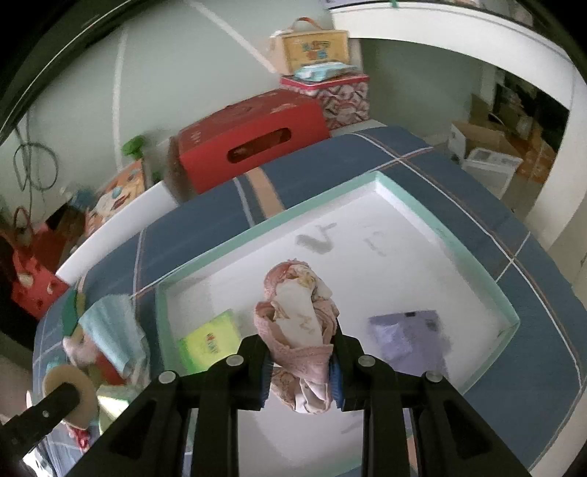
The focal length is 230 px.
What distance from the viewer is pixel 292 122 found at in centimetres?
42.5

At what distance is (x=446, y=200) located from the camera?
0.763 ft

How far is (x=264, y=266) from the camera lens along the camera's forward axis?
23.5 centimetres

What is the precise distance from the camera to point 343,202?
0.26 meters

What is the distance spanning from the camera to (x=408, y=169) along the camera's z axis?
0.28 m

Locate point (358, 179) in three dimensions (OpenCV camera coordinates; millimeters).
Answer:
(71, -91, 244)

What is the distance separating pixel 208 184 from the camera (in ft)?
1.40

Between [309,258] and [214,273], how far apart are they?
4.22 inches

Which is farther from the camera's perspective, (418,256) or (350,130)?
(350,130)

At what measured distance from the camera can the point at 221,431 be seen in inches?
1.80

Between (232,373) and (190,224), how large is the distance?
29.3 centimetres

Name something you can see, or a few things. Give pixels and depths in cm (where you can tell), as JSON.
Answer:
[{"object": "pale purple pack", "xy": [407, 334], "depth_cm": 14.3}, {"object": "crumpled pink patterned cloth", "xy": [297, 323], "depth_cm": 8.8}, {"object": "yellow-green pack", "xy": [209, 341], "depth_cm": 17.4}, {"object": "puff", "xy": [88, 399]}, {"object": "tray", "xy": [385, 206], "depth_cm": 24.8}]

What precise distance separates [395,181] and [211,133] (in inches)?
15.32

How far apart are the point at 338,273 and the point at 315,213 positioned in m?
0.08

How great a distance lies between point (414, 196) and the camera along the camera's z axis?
247mm

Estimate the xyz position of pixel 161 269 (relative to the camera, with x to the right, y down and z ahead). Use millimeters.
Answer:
(-188, 14, 271)

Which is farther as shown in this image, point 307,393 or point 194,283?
point 194,283

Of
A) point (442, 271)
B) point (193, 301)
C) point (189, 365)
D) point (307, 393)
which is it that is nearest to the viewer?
point (307, 393)
